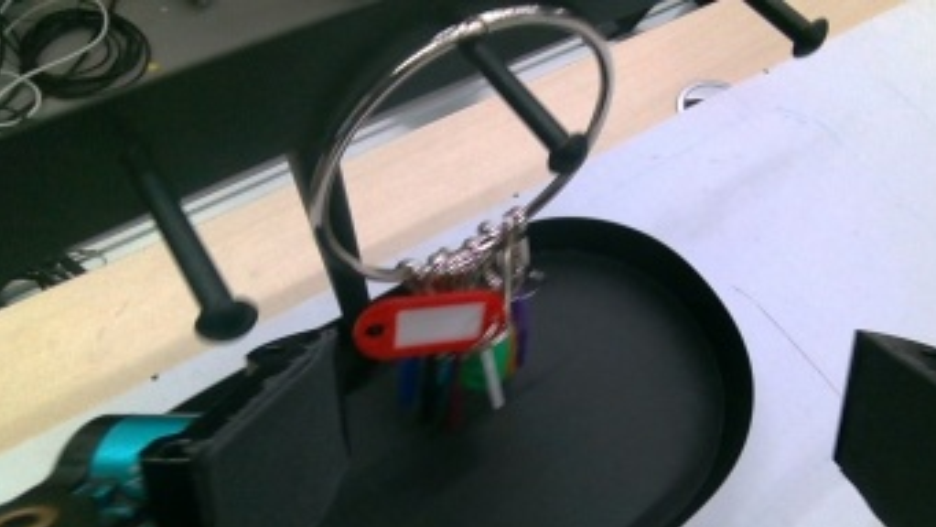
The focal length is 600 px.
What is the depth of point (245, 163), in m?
0.116
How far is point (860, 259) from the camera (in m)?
0.339
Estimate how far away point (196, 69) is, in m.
0.098
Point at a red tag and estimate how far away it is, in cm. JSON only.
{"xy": [413, 325], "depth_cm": 18.0}
